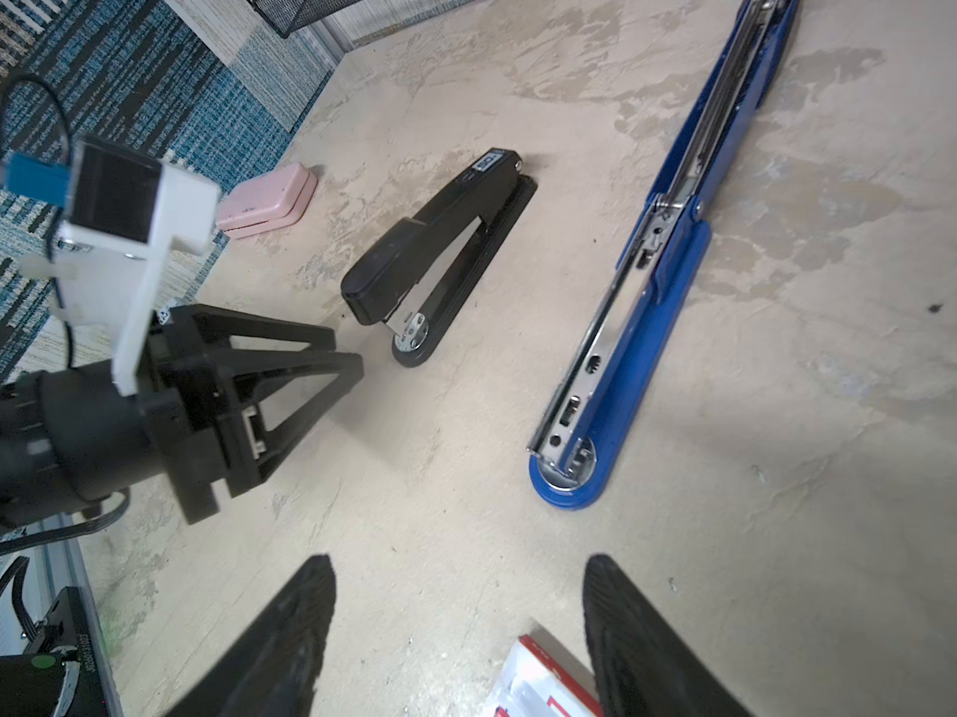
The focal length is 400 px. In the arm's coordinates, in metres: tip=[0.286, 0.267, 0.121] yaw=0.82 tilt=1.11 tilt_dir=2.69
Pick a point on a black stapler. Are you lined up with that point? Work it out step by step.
Black stapler: at (407, 287)
Going straight down, the gripper lands at: (583, 601)
Offset right in the picture ≈ -0.065 m
Offset up in the picture ≈ 0.155 m
Picture right, in the arm's axes = (cos(yaw), sin(yaw)) = (cos(0.82), sin(0.82)) = (0.682, 0.731)
Picture up, in the arm's axes = (-sin(yaw), cos(yaw)) = (-0.731, 0.682)
Move = offset right · picture right + offset up · picture up = -0.065 · (0.682, 0.731) + 0.155 · (-0.731, 0.682) = (-0.158, 0.058) m
Target = tip + move = (0.286, 0.267) + (-0.158, 0.058) = (0.128, 0.325) m
Distance to move = √((-0.158)² + 0.058²) = 0.168 m
Lined up (within 0.02 m)? 0.168 ≥ 0.02, so no
